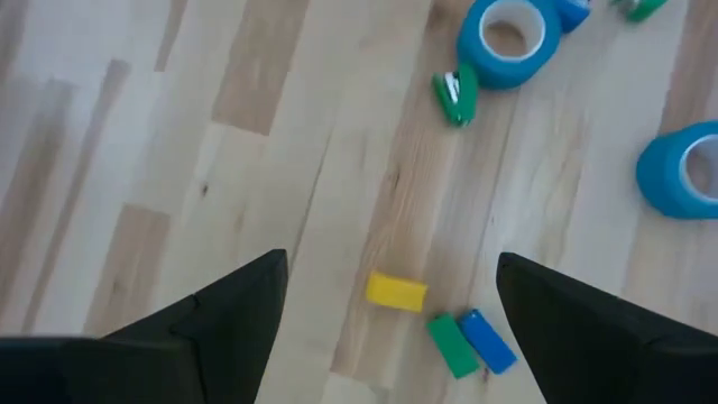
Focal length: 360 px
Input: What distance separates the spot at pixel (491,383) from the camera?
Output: Approx. 9.5 in
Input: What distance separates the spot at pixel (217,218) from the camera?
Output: Approx. 10.2 in
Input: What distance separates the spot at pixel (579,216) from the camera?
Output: Approx. 9.8 in
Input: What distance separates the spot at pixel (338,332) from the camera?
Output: Approx. 9.8 in
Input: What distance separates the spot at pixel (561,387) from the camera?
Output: Approx. 3.1 in
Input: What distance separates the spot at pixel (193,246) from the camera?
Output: Approx. 10.2 in
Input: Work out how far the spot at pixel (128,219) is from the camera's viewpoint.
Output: Approx. 10.3 in
